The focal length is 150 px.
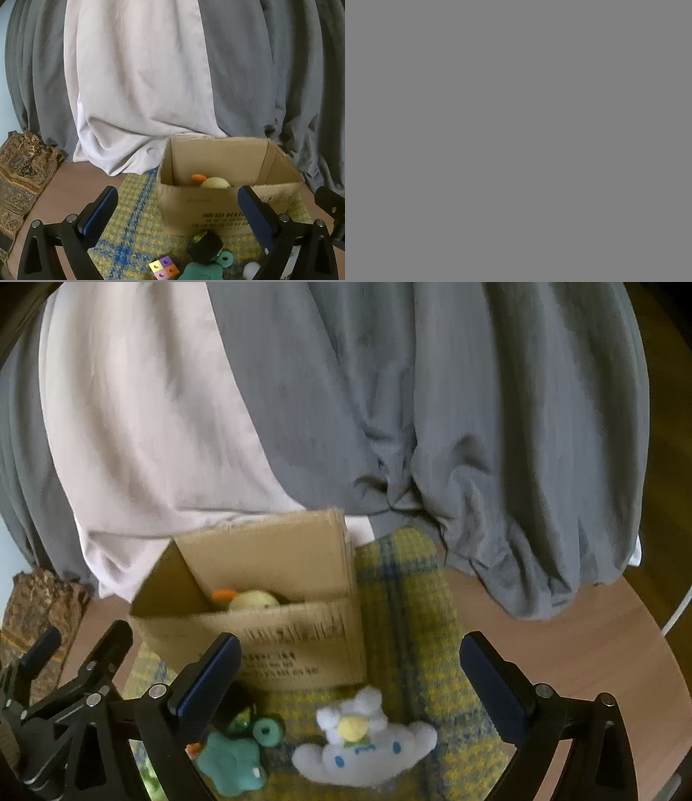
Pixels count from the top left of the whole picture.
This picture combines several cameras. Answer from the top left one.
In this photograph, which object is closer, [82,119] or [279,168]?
[279,168]

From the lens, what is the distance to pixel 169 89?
0.37 m

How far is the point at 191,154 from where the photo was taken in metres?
0.33

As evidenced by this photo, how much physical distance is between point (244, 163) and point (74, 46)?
608mm

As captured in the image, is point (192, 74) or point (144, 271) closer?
point (144, 271)

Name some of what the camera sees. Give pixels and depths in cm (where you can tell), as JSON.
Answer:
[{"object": "yellow-and-blue woven mat", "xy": [130, 222], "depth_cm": 29.1}, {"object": "brown patterned cushion", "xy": [14, 178]}, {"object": "open cardboard box", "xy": [204, 210], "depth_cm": 20.0}, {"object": "colourful cube", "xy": [163, 267], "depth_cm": 18.5}, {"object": "teal ring", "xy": [225, 259]}, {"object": "wooden floor", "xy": [69, 186], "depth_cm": 39.2}]

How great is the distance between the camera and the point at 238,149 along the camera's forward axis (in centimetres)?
30.7

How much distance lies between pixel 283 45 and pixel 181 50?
31.4 centimetres

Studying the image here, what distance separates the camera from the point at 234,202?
18.6cm

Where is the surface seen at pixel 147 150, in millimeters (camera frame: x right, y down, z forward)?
(-77, 34, 454)

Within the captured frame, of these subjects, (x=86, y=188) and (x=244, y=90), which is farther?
(x=86, y=188)

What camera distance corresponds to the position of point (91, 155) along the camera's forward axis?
0.38 m

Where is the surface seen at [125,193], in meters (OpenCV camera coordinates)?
(-0.125, 0.143, 0.370)

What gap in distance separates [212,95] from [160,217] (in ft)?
1.22

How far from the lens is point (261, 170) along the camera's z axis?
12.57 inches

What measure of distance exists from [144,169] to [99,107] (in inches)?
8.86

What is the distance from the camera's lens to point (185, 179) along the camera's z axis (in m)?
0.36

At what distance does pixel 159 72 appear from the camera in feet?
1.14
